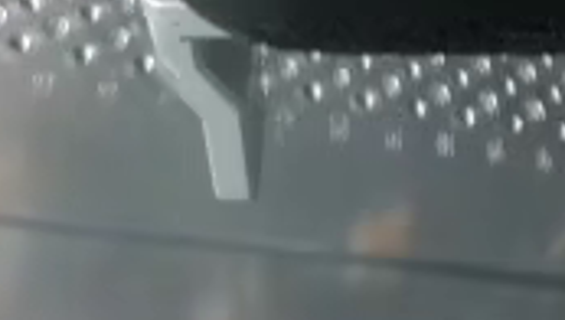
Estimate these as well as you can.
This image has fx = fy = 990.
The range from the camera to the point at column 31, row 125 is 316 millimetres.
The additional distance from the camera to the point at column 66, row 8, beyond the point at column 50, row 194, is 48 millimetres.
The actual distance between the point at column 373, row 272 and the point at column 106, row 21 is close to 129 millimetres.
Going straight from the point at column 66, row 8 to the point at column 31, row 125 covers 54 millimetres.
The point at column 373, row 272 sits 313 millimetres from the camera.
